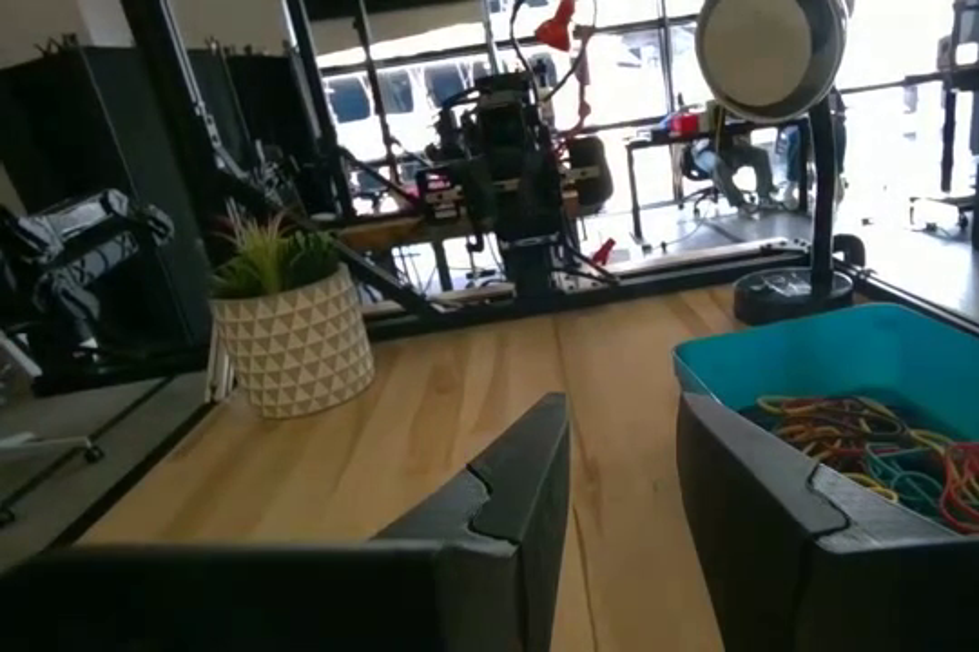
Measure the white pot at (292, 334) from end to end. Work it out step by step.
True span ~ 11.8 cm
Edge pixels: (281, 294), (313, 411)
Span in the image = sqrt((313 - 281)**2 + (411 - 294)**2) = 121 px
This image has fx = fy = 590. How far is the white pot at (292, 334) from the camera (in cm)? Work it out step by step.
Distance from the camera = focal length * true span / span in the image = 590 * 11.8 / 121 = 57.5 cm
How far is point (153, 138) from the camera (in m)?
3.227
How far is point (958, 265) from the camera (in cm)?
335.7
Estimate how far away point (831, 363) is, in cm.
46.7
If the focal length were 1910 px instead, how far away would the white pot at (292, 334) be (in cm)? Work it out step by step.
Distance from the camera = focal length * true span / span in the image = 1910 * 11.8 / 121 = 186.3 cm
